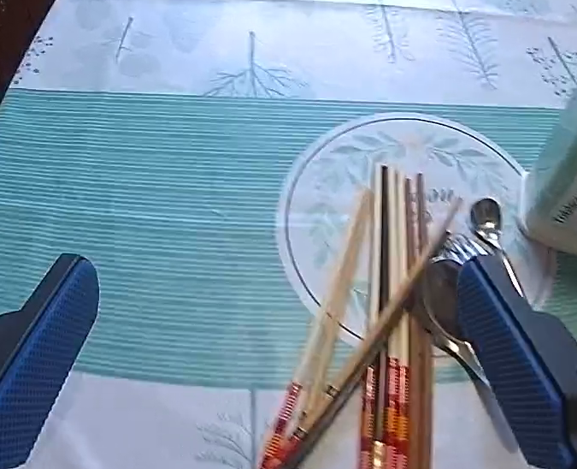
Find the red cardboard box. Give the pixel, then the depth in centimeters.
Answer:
I can't see the red cardboard box here.
At which pixel can you see the tablecloth, and how far away, in centimeters?
Answer:
column 156, row 171, 36.5 cm
